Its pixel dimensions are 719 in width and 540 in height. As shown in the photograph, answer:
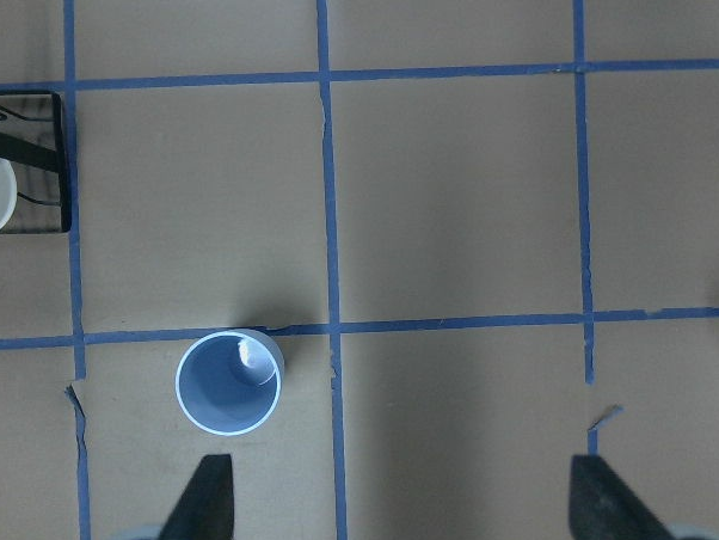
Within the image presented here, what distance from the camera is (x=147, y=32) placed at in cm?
52.0

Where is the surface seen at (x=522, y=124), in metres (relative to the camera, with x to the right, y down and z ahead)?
(0.155, -0.138, 0.528)

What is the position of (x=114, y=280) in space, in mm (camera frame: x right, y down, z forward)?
(-231, 10, 519)

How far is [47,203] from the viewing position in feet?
1.661

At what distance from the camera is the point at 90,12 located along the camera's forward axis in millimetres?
519

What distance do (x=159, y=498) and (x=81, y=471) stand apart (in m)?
0.077

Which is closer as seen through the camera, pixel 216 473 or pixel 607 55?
pixel 216 473

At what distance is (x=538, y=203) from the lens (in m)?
0.528

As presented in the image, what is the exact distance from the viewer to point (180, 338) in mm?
520

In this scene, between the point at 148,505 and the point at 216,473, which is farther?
the point at 148,505

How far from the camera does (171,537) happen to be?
0.358 feet

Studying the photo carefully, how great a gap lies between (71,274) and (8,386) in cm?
12.0

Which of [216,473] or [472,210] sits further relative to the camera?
[472,210]

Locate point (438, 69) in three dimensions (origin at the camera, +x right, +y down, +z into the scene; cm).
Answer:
(7.5, -19.0, 52.7)

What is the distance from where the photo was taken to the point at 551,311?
52.7cm

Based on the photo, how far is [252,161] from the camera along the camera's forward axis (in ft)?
1.713

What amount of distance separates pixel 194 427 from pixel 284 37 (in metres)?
0.377

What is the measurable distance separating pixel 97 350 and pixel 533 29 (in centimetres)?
51.2

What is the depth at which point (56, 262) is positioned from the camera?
1.696 ft

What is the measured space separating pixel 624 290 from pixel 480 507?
24.6 centimetres

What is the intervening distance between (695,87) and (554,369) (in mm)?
302
